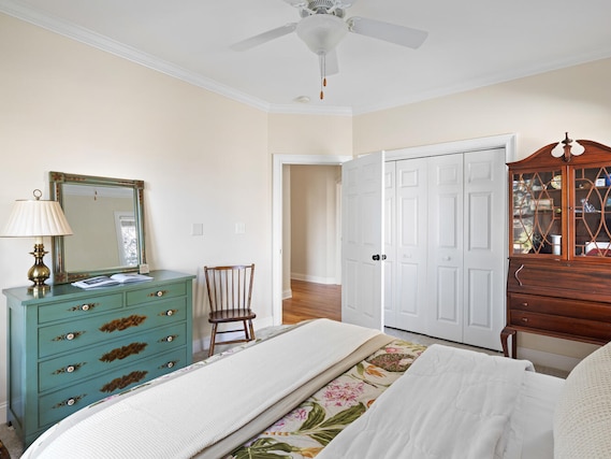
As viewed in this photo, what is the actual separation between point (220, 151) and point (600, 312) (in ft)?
11.2

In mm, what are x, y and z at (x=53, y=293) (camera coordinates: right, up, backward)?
(-1454, -372, -2040)

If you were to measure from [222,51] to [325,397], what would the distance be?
262cm

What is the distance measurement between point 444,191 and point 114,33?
3.12 meters

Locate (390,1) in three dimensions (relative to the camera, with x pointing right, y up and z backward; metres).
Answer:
(0.52, 1.38, -2.07)

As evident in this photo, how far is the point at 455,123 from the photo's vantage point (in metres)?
3.37

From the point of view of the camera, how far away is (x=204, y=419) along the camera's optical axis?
3.44 ft

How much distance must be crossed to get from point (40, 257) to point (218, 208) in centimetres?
156

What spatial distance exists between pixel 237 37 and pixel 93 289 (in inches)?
78.2

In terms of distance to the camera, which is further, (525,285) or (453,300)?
(453,300)

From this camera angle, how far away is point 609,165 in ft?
7.68

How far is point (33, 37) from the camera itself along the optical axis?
7.54 feet

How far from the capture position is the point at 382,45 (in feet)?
8.53

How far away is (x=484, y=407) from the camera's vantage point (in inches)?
44.1

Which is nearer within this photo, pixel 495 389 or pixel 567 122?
pixel 495 389

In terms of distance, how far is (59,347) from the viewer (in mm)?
2006

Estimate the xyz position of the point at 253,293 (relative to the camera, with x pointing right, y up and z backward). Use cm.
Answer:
(-57, -72, -389)

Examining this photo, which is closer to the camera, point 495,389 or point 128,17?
point 495,389

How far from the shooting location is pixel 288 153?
4018mm

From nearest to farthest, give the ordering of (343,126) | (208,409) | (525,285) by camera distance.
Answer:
(208,409), (525,285), (343,126)

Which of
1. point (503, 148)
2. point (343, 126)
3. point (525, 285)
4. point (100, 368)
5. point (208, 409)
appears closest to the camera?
point (208, 409)

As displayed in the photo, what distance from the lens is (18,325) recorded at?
199 cm

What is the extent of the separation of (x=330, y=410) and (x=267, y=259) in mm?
2902
